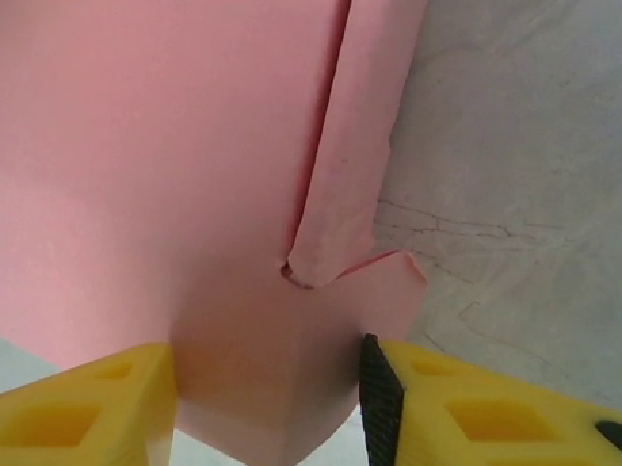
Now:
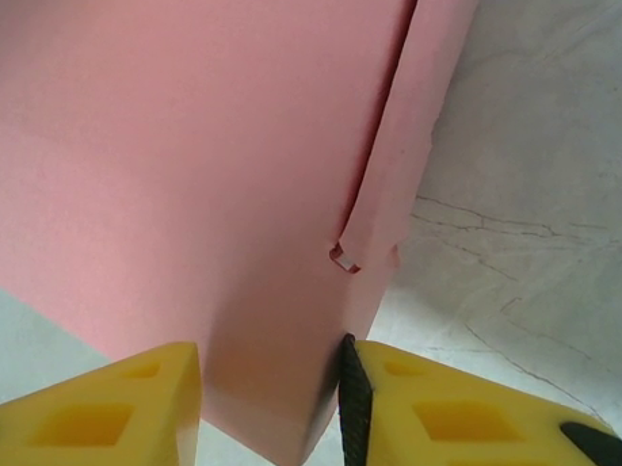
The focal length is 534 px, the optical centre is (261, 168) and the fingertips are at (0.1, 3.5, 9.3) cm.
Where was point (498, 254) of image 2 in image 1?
[453, 256]
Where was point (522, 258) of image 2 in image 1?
[478, 260]
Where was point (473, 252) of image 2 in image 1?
[429, 255]
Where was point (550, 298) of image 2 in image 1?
[508, 302]
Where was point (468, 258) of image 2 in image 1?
[423, 261]
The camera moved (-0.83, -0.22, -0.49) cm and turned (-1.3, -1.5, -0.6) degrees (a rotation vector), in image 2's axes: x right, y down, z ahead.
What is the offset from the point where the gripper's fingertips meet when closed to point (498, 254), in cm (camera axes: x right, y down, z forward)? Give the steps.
Match in image 1: (453, 256)
Lens distortion: small
With the camera's turn undone = (453, 256) rotated by (1.3, 1.5, 0.6) degrees = (467, 246)
Disparity in x = 467 - 498 = -31 px
Pixels from centre = 467 - 261 = 206 px
Depth = (focal length * move right - pixels from centre * move ahead) / disparity = (534 * (-0.83) - 206 * (-0.49)) / (-31) = (-443.22 - (-100.94)) / (-31) = -342.28 / (-31) = 11.0 cm
Right of the camera = (x - centre x) * depth / focal length = (498 - 261) * 11.0 / 534 = 4.9 cm
Down from the camera = (y - centre y) * depth / focal length = (254 - 168) * 11.0 / 534 = 1.8 cm
Offset = (right, down, depth) - fingertips = (4.9, 1.8, 11.0) - (0.1, 3.5, 9.3) = (4.8, -1.7, 1.7) cm
Is that point where the fingertips would close? no
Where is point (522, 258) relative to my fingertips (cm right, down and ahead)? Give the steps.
Match in image 1: (478, 260)
Lens distortion: small
With the camera's turn undone = (478, 260) rotated by (1.3, 1.5, 0.6) degrees = (493, 251)
Disparity in x = 493 - 522 = -29 px
Pixels from centre = 493 - 261 = 232 px
Depth = (focal length * move right - pixels from centre * move ahead) / disparity = (534 * (-0.83) - 232 * (-0.49)) / (-29) = (-443.22 - (-113.68)) / (-29) = -329.54 / (-29) = 11.4 cm
Right of the camera = (x - centre x) * depth / focal length = (522 - 261) * 11.4 / 534 = 5.6 cm
Down from the camera = (y - centre y) * depth / focal length = (258 - 168) * 11.4 / 534 = 1.9 cm
Offset = (right, down, depth) - fingertips = (5.6, 1.9, 11.4) - (0.1, 3.5, 9.3) = (5.5, -1.6, 2.1) cm
Is that point where the fingertips would close? no
